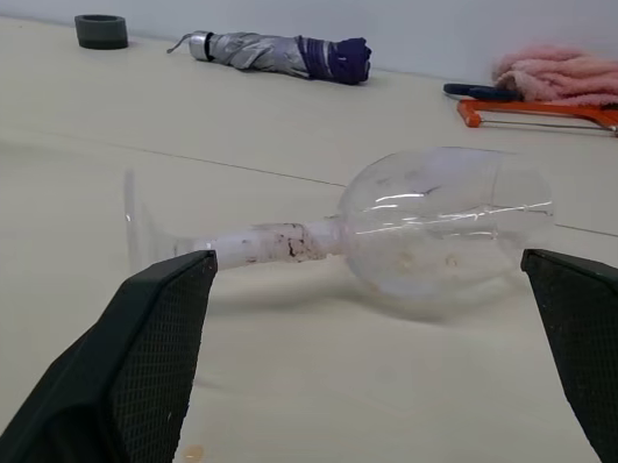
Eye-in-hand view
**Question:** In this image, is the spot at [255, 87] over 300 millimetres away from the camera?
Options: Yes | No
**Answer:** Yes

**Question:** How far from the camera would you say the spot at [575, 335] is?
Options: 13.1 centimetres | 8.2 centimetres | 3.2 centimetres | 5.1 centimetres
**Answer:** 8.2 centimetres

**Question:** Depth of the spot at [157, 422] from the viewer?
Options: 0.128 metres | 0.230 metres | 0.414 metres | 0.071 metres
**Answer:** 0.071 metres

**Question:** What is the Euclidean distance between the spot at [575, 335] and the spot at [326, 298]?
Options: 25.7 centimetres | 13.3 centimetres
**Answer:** 13.3 centimetres

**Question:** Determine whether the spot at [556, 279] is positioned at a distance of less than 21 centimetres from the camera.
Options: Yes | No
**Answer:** Yes

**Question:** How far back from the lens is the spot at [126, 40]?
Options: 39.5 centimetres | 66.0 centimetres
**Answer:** 66.0 centimetres

